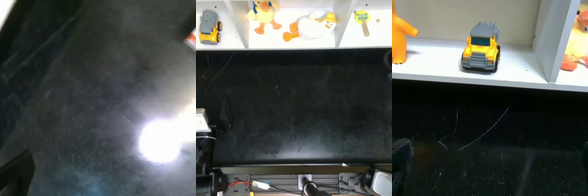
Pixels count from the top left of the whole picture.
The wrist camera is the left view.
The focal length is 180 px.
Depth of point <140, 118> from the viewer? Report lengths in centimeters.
Approximately 25.8 centimeters.
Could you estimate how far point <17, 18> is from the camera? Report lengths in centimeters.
About 28.8 centimeters from the camera.
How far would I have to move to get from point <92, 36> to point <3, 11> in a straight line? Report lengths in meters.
I get 0.111 meters.
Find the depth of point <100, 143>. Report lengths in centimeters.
28.1 centimeters or so.
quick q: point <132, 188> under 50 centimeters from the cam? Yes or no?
yes
